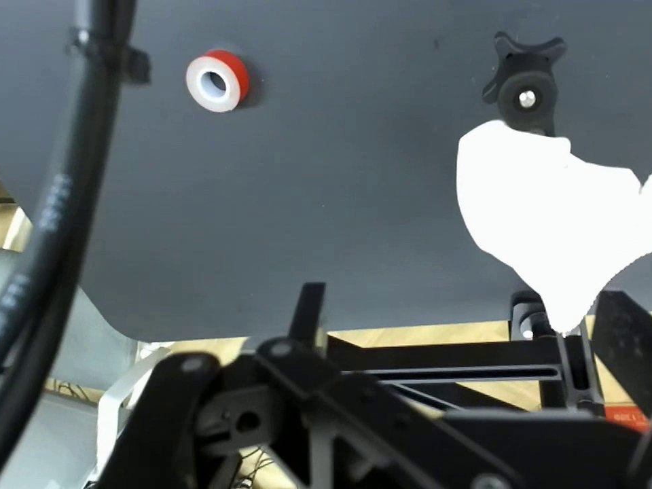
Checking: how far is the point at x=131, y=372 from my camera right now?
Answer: Around 136.6 cm
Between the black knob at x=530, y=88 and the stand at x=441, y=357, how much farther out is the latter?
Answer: Around 19.6 cm
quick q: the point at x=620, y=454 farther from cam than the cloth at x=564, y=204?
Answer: No
